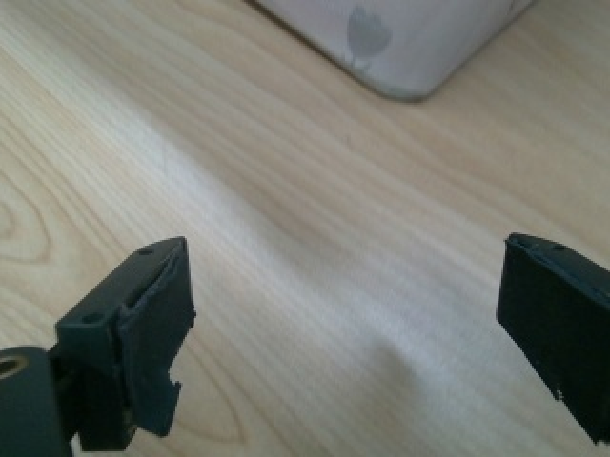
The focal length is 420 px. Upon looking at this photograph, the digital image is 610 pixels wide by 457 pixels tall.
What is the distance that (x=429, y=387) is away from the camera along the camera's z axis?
0.122m

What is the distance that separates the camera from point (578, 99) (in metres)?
0.194

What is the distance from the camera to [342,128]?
0.534 feet

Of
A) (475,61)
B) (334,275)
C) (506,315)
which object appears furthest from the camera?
(475,61)

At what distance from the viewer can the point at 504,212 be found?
15.6 cm

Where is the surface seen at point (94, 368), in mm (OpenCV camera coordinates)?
(-32, 21, 62)

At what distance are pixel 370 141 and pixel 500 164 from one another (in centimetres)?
5.5

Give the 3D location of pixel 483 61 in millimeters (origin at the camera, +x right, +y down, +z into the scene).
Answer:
(85, -80, 196)

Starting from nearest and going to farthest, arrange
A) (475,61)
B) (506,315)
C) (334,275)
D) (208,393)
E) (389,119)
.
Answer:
(506,315)
(208,393)
(334,275)
(389,119)
(475,61)

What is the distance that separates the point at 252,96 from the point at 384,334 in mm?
103

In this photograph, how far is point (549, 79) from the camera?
0.198 m

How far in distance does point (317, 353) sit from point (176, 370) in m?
0.040

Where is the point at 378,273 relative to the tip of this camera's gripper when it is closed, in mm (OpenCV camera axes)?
(14, 8, 25)

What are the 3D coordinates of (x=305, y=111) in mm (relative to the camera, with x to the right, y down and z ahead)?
(0, -46, 164)

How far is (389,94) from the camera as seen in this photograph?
0.565 feet

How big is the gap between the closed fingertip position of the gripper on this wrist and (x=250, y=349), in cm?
4.0

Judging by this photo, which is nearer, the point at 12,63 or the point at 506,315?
the point at 506,315

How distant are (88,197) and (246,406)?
82 mm

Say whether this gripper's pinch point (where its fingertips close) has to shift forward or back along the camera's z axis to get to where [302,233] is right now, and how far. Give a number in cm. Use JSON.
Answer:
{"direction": "forward", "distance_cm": 2.7}

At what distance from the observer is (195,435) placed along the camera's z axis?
4.25 inches

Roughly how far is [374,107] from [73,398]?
5.80 inches

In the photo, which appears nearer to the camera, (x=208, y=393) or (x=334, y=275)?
(x=208, y=393)

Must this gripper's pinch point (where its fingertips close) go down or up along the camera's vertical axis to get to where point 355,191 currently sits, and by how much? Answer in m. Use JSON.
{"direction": "up", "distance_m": 0.020}

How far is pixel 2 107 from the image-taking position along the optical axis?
0.471 ft

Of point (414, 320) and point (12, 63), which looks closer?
point (414, 320)

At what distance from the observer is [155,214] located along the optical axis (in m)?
0.135

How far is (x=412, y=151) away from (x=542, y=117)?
71 millimetres
